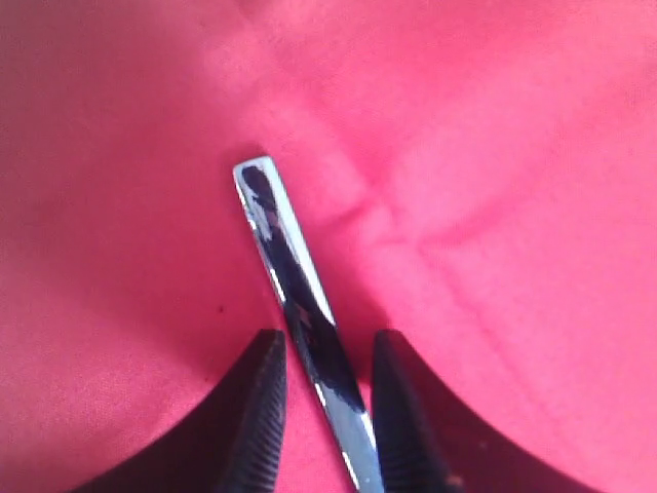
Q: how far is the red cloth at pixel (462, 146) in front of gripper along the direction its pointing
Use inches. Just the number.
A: 0.6
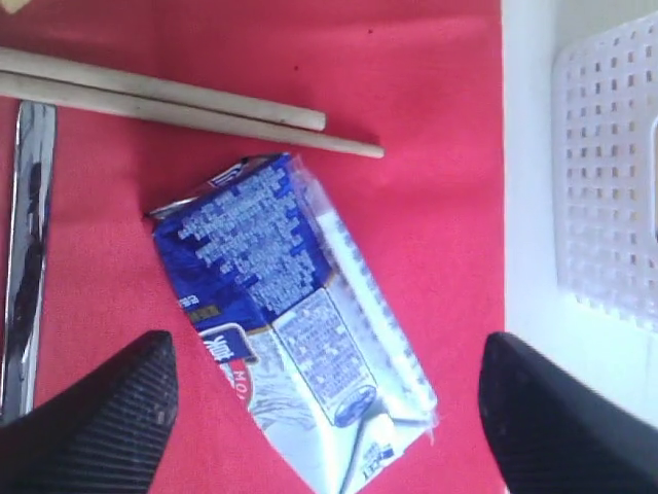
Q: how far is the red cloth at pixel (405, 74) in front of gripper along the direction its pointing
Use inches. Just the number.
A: 4.2
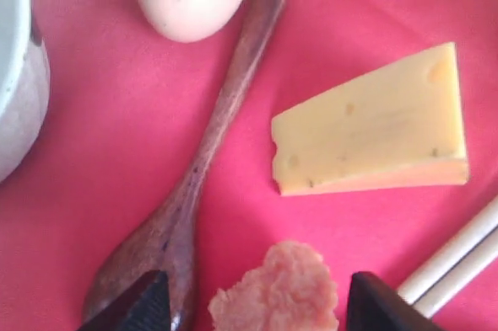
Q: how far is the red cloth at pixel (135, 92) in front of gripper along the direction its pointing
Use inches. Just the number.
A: 3.0
